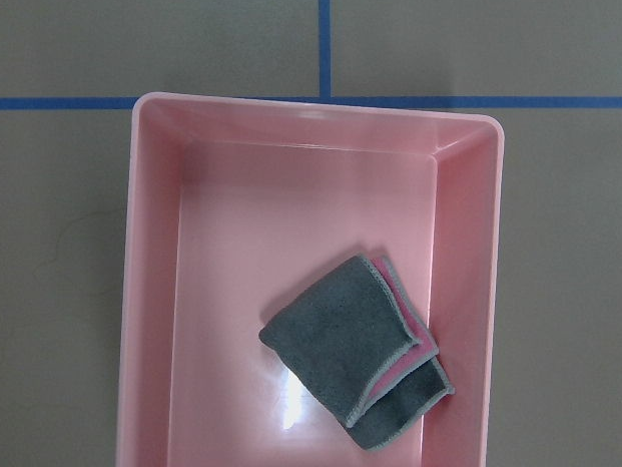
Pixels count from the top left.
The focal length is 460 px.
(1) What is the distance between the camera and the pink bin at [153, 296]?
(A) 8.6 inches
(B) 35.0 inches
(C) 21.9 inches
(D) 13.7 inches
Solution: D
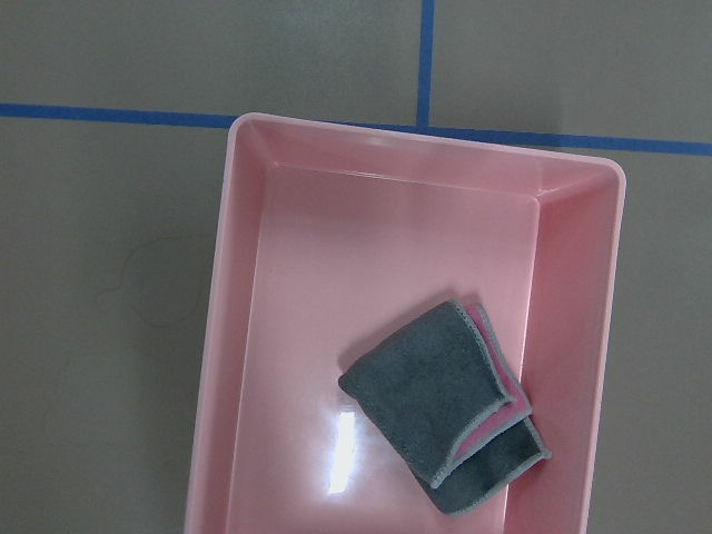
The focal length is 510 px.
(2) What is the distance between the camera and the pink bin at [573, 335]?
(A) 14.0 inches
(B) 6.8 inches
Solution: A
